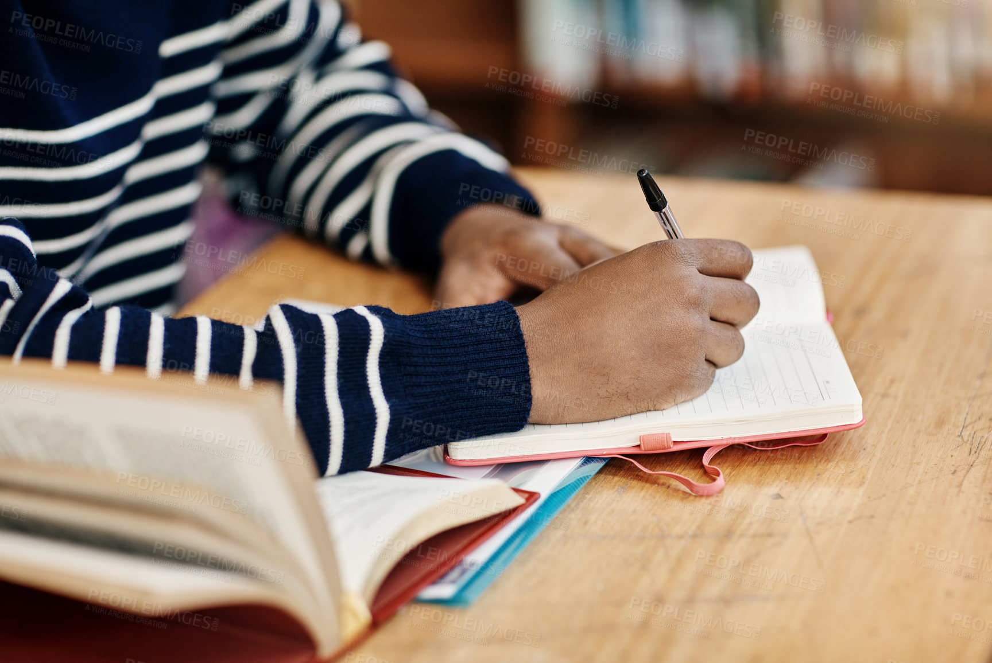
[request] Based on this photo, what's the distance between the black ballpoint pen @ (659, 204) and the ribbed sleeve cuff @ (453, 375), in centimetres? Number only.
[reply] 14.3
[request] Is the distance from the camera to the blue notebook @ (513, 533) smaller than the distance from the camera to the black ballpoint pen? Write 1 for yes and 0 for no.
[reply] 1
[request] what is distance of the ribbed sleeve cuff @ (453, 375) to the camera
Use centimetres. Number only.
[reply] 62.5
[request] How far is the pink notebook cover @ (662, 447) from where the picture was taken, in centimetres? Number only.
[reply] 62.6
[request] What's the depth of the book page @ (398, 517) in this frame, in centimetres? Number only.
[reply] 55.7
